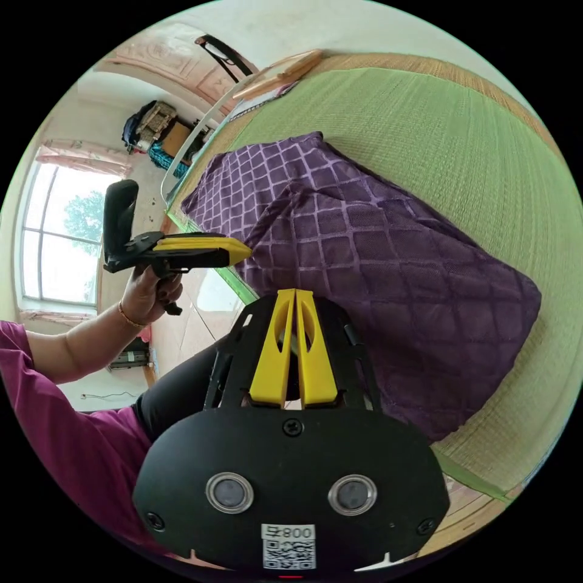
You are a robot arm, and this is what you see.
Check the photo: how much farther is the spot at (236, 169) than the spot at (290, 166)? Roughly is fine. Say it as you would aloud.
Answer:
fourteen centimetres
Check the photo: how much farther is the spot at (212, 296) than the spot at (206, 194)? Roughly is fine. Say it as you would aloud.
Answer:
one hundred twenty-six centimetres
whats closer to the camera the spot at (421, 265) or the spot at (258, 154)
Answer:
the spot at (421, 265)
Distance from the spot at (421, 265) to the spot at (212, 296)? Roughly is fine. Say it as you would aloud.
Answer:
two hundred four centimetres
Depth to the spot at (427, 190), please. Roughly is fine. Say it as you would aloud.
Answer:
twenty-four centimetres
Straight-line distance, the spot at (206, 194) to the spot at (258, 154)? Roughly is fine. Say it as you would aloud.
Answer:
thirty-four centimetres
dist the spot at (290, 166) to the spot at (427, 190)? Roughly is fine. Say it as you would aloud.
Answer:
thirty-three centimetres
